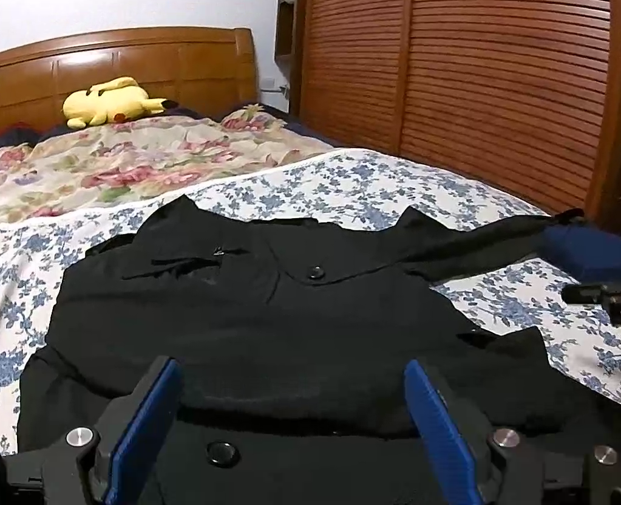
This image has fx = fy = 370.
[INFO] far object the surface at (x=220, y=118) vs the surface at (x=393, y=458): The surface at (x=220, y=118)
[INFO] far object the surface at (x=5, y=92) vs the surface at (x=313, y=450): The surface at (x=5, y=92)
[INFO] far object the surface at (x=594, y=134) vs the surface at (x=228, y=61): The surface at (x=228, y=61)
[INFO] the surface at (x=91, y=16) observed depth: 137cm
[INFO] the surface at (x=220, y=118) → the surface at (x=594, y=134) length: 156cm
